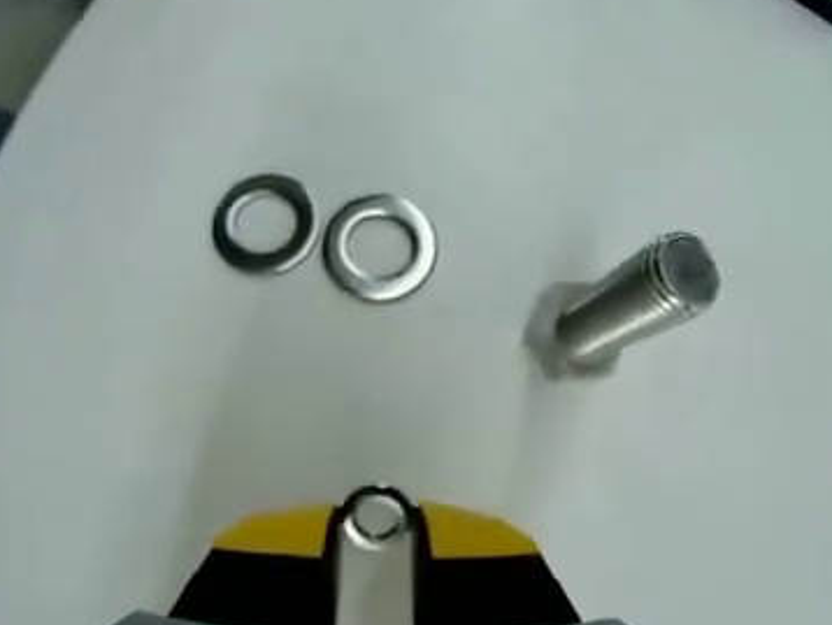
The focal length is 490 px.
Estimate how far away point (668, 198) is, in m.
0.162
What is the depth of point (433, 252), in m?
0.154
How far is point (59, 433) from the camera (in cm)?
13.8
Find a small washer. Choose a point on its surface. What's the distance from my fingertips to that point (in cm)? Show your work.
Where the fingertips would meet: pixel (375, 515), depth ≈ 12.5 cm
Small washer: pixel (398, 210), depth ≈ 15.8 cm
Ahead = object depth − fingertip depth = 15.8 − 12.5 = 3.3 cm
Right of the fingertips ≈ 0.8 cm
Down from the fingertips ≈ -8.8 cm
Straight-line distance = √(ahead² + right² + down²) = √(3.3² + 0.8² + (-8.8)²) = 9.4 cm
